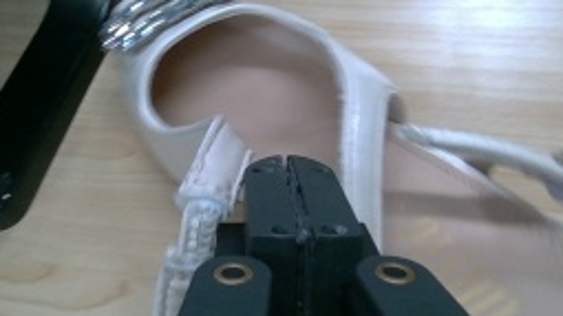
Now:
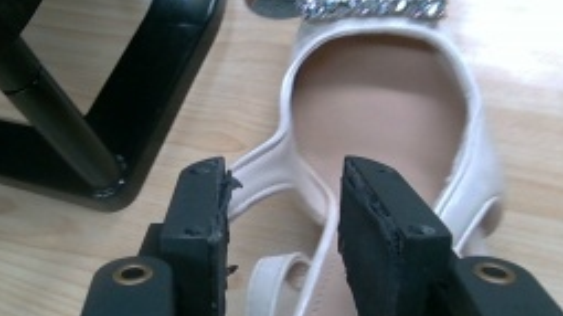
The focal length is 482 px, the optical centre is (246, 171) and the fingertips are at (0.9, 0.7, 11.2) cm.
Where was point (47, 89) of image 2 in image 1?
out of view
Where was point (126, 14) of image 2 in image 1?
[23, 29]
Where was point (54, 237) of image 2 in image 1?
out of view
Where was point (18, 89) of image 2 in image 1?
out of view
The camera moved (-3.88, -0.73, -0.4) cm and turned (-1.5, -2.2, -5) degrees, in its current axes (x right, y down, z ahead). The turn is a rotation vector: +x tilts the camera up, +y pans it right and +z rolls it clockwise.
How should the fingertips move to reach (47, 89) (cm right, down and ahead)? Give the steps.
In image 1: out of view, so can't triangulate
Depth ≈ 16.1 cm
Right of the camera = (x − centre x) × depth ÷ focal length = (47 − 246) × 16.1 ÷ 482 = -6.6 cm
Down from the camera = (y − centre y) × depth ÷ focal length = (89 − 171) × 16.1 ÷ 482 = -2.7 cm
From the fingertips = (right, down, depth) − fingertips = (-6.6, -2.7, 16.1) − (0.9, 0.7, 11.2) = (-7.5, -3.4, 4.9) cm
Between the fingers? no
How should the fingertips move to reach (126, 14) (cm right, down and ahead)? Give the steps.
In image 1: (23, 29)
Lens distortion: small
Without the rotation = (23, 29) rotated by (1.5, 2.2, 5) degrees = (57, 0)
Shift in x = 57 − 126 = -69 px
Pixels from centre = 57 − 246 = -189 px
Depth = (focal length × move right − pixels from centre × move ahead) ÷ shift = (482 × (-3.88) − (-189) × (-0.4)) ÷ (-69) = (-1870.16 − 75.6) ÷ (-69) = -1945.76 ÷ (-69) = 28.2 cm
Right of the camera = (x − centre x) × depth ÷ focal length = (126 − 246) × 28.2 ÷ 482 = -7.0 cm
Down from the camera = (y − centre y) × depth ÷ focal length = (14 − 171) × 28.2 ÷ 482 = -9.2 cm
From the fingertips = (right, down, depth) − fingertips = (-7.0, -9.2, 28.2) − (0.9, 0.7, 11.2) = (-7.9, -9.9, 17.0) cm
Between the fingers? no
